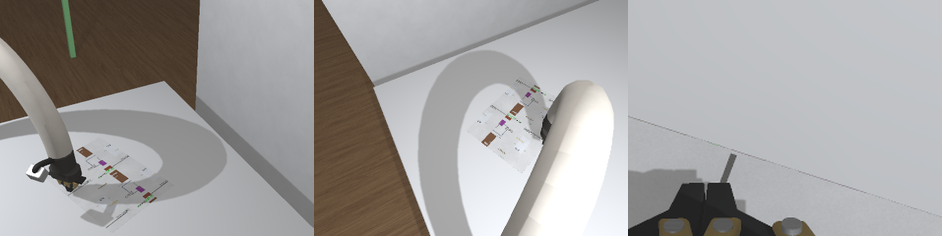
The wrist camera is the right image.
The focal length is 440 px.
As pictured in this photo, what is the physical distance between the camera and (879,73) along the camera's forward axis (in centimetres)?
12.5

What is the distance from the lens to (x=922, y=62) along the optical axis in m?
0.125

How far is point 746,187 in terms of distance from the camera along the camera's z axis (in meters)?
0.138

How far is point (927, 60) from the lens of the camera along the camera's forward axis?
0.408 ft

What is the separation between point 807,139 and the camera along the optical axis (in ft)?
0.435

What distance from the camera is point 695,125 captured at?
0.423ft

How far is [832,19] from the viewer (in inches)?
4.66

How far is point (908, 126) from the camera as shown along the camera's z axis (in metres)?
0.132
